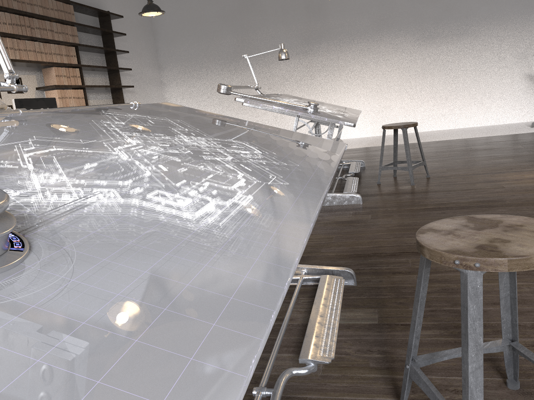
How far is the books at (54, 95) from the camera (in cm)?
571.3
